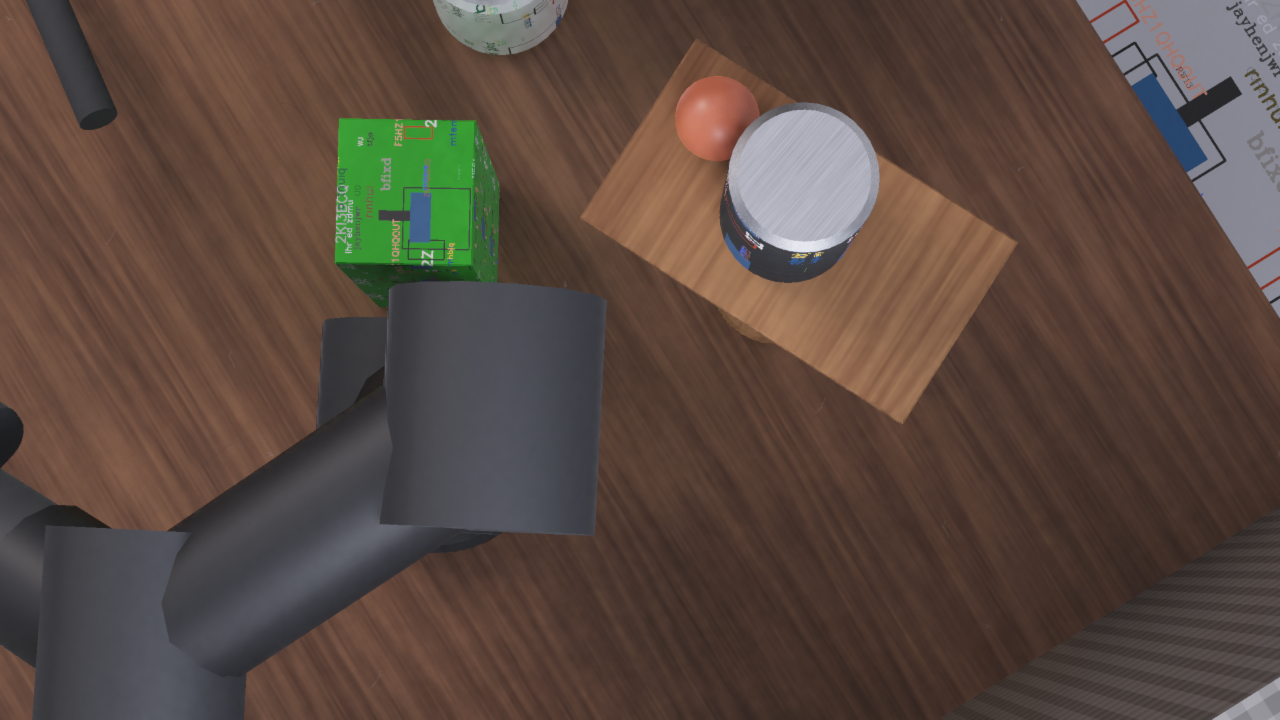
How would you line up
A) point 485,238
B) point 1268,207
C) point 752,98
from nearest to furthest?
1. point 752,98
2. point 485,238
3. point 1268,207

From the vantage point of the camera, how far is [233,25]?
1.374 meters

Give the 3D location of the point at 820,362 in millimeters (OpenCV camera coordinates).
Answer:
(87, 1, 1148)

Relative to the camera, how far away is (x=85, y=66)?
4.272ft

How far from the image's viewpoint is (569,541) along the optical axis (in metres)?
1.348

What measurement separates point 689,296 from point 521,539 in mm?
168

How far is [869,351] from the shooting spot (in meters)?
1.149

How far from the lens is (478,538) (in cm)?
131.5

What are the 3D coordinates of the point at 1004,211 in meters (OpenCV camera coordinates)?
(0.209, -0.085, 1.365)

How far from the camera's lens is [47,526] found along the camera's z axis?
1.036m

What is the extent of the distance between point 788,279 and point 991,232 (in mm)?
105

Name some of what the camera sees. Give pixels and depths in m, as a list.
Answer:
- can (797, 191): 1.032 m

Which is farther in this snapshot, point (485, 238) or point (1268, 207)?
point (1268, 207)

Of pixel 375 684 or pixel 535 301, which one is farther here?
pixel 375 684

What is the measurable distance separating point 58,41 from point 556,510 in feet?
1.632

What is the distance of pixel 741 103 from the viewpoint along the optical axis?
1.122 metres

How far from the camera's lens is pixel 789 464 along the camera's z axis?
1.352 metres

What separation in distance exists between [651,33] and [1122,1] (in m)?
0.836
